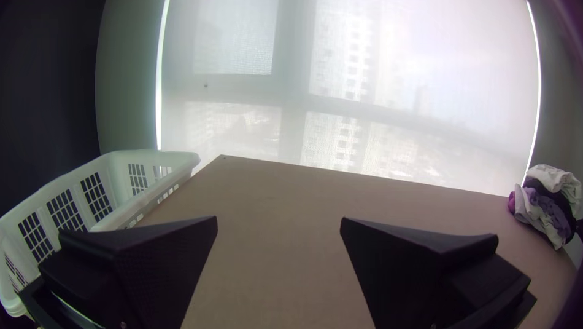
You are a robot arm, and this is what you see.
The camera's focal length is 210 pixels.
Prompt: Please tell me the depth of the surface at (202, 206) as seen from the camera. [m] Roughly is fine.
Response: 0.34 m

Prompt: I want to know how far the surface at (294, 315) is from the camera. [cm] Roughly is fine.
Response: 17 cm

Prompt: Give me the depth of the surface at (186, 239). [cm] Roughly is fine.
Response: 7 cm

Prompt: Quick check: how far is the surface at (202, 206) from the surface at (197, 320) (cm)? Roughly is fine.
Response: 21 cm

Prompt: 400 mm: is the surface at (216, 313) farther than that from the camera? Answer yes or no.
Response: No

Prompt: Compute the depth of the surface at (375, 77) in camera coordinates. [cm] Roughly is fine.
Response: 62 cm

